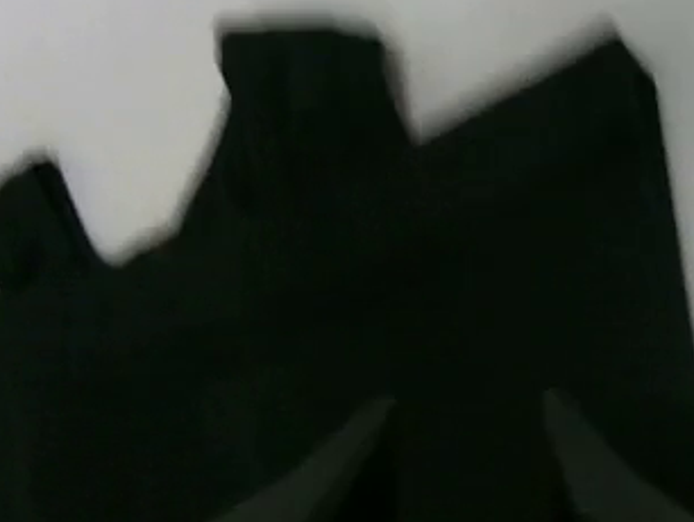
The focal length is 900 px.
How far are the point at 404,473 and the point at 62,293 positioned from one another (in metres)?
0.201

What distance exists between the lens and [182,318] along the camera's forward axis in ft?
1.136

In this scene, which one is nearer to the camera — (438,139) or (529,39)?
(529,39)

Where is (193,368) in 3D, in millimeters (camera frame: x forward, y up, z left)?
(339, -40, 55)

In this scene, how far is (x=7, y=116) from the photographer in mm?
450

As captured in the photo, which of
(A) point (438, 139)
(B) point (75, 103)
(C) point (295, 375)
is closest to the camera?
(A) point (438, 139)

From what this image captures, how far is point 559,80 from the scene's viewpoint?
231 millimetres

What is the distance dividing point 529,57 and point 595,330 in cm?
7.5

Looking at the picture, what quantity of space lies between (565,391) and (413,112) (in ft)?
0.313

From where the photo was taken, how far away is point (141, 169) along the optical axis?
0.369 metres

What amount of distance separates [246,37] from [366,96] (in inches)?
2.38

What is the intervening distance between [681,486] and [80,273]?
10.81 inches

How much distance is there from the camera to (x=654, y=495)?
93mm

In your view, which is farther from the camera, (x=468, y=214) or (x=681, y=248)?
(x=468, y=214)

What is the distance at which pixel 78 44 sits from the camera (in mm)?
405

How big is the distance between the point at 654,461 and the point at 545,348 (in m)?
0.042

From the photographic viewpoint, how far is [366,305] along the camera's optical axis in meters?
0.272

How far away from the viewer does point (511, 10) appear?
242mm

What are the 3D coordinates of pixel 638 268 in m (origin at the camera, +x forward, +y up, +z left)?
(0.213, -0.002, -0.072)

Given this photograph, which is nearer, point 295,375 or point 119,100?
point 295,375

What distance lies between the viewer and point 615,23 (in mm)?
219

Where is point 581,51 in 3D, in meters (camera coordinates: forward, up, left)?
(0.226, 0.054, -0.060)

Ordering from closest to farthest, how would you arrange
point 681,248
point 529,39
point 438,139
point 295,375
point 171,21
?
point 681,248, point 529,39, point 438,139, point 295,375, point 171,21
